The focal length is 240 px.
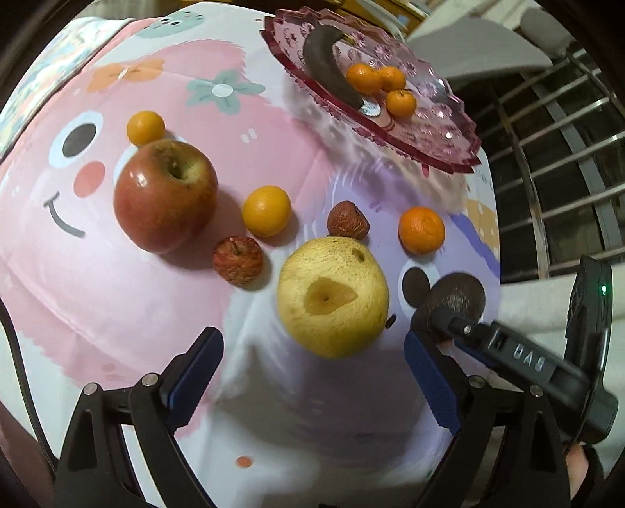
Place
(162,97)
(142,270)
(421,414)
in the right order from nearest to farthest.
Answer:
(142,270)
(162,97)
(421,414)

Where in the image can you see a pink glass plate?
(441, 129)

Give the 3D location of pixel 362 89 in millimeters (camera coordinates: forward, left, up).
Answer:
(222, -60, 205)

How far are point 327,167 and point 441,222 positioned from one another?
0.112 m

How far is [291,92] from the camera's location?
8.00 inches

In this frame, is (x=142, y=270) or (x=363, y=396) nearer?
(x=142, y=270)

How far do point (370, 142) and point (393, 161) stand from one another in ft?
0.107

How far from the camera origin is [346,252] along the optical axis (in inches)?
4.90

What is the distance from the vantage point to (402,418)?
182 millimetres

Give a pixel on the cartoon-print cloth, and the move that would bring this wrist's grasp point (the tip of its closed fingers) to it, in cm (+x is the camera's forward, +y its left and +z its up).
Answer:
(117,293), offset (-0.9, 12.9, 1.6)

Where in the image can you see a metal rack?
(555, 156)

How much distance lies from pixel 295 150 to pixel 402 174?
0.396ft

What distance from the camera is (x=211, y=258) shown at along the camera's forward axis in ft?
0.495

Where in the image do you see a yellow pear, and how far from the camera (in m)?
[334,297], 0.126 m

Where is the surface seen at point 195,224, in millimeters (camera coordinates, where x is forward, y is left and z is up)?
(115, 60, 21)

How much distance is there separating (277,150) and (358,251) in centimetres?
11.9

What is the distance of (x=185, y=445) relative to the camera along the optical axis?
11.6 centimetres

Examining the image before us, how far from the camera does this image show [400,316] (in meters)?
0.198

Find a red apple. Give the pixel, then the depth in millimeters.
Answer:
[166,195], 96 millimeters

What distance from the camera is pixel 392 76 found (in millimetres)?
217

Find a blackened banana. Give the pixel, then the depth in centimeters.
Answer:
(324,63), 18.2 centimeters

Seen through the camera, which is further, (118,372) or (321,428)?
(321,428)

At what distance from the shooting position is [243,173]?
17.0cm
